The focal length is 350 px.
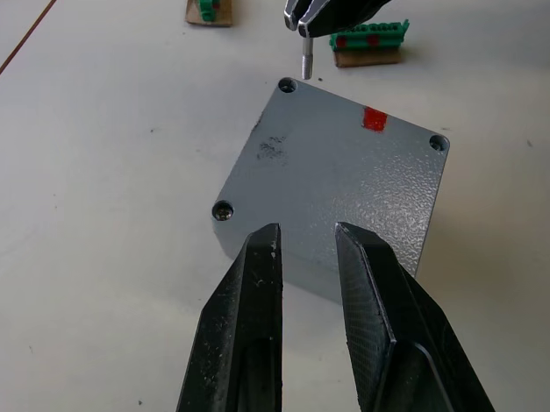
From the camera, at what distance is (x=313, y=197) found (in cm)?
13.0

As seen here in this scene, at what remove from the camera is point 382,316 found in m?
0.061

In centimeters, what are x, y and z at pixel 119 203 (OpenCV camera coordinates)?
(-8.1, -0.1, 18.1)

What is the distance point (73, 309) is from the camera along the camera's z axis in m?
0.161

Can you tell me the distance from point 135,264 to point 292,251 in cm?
9.0

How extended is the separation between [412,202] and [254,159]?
0.063m

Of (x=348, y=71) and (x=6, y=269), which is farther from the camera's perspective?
(x=348, y=71)

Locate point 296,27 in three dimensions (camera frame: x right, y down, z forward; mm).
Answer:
(8, -61, 118)

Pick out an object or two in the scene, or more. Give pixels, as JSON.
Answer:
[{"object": "small metal screw", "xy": [306, 63]}]

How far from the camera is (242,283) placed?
67mm

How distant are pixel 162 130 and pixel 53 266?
0.091 metres

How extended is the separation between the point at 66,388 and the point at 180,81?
17.3 cm

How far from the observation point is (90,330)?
0.158 meters

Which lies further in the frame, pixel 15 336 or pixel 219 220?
pixel 15 336

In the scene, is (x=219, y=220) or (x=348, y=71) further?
(x=348, y=71)

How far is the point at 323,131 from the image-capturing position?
14.0 centimetres

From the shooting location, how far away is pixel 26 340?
0.155 meters

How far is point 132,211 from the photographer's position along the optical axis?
18.0 cm
